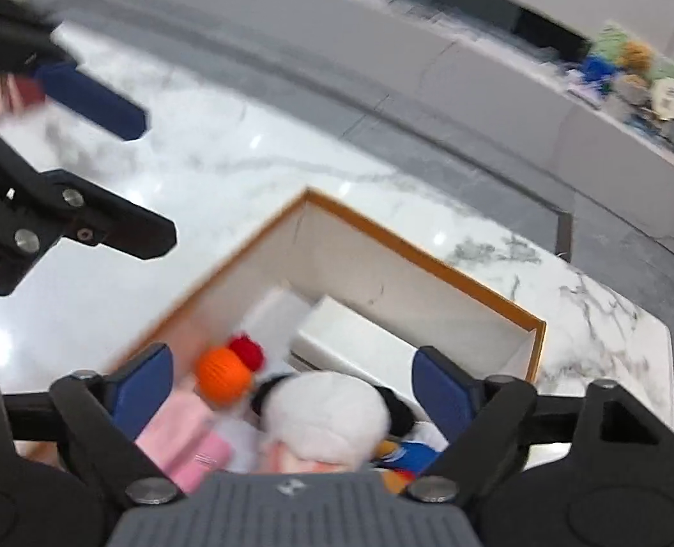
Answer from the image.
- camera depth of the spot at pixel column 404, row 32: 148.4 centimetres
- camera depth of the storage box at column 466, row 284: 32.5 centimetres
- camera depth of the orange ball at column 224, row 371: 32.0 centimetres
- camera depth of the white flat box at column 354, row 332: 37.7 centimetres
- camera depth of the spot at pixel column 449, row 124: 163.2 centimetres
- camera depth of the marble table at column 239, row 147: 54.5 centimetres
